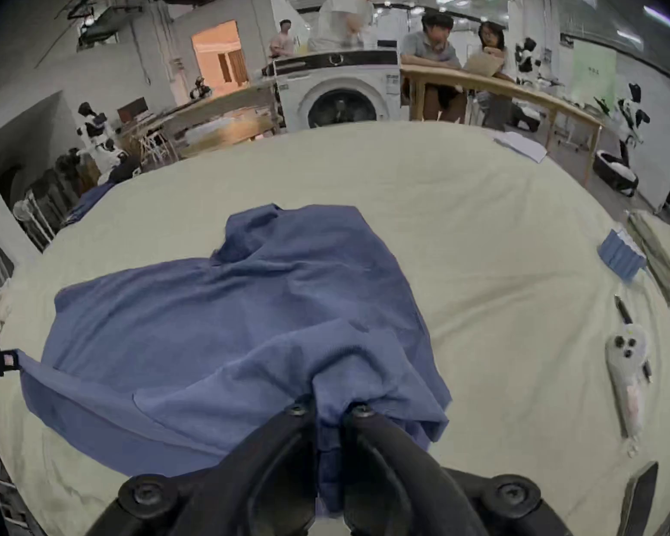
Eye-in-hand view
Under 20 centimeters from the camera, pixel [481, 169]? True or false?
false
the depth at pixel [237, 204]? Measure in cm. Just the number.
41.3
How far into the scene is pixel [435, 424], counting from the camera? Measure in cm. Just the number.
11.7
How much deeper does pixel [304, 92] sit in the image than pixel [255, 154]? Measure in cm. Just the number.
38.0
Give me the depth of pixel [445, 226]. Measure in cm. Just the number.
31.4
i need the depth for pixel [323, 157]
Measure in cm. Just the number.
51.6
